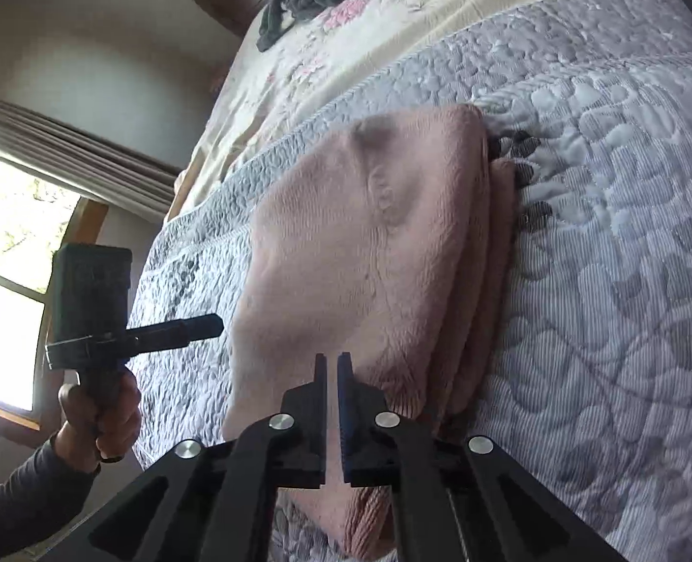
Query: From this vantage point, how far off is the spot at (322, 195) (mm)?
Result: 205 mm, roughly.
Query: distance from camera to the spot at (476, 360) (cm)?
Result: It's about 14.2 cm away.
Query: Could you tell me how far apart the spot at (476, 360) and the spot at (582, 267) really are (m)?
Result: 0.073 m or so.
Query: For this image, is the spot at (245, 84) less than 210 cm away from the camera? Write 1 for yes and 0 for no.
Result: 1
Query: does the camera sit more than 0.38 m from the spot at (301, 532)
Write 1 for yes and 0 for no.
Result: 0
